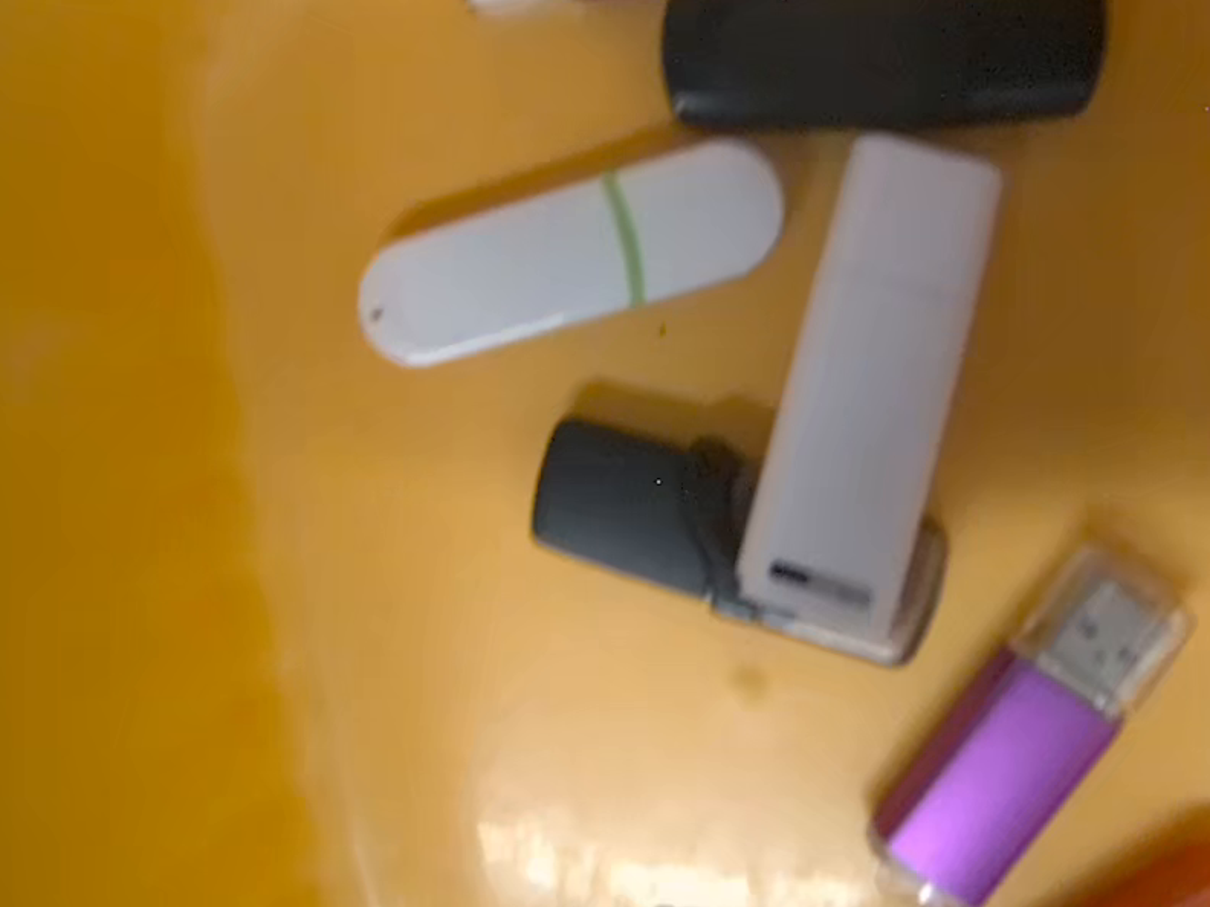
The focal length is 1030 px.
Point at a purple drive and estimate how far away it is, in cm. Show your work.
Pixel: (990, 779)
Edge pixels: (900, 890), (1151, 575)
Size in pixels = √((1151 - 900)² + (890 - 575)²) = 403 px
True size ≈ 5.3 cm
Distance from the camera = focal length · true size / size in pixels = 1030 · 5.3 / 403 = 13.5 cm
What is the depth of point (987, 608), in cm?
14.1
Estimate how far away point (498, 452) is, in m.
0.148
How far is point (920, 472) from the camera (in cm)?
13.1
